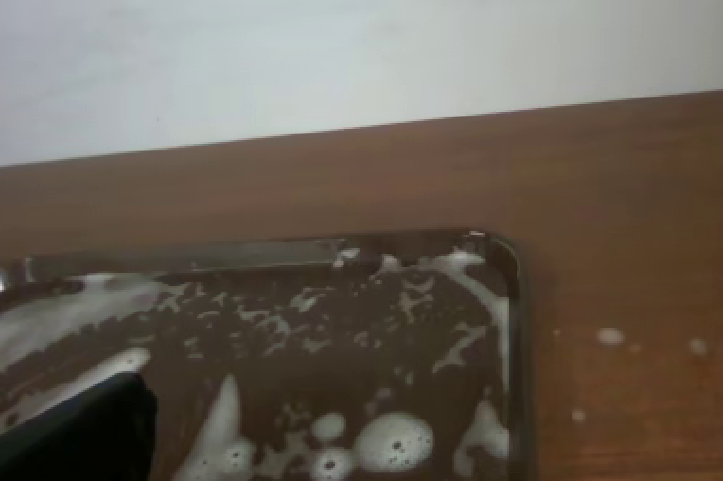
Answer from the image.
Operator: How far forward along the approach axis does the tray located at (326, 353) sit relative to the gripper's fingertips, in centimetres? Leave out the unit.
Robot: 20.5
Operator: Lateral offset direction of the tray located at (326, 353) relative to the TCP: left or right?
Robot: left
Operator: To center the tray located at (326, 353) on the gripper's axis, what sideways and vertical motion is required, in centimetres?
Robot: left: 6.9 and down: 16.2
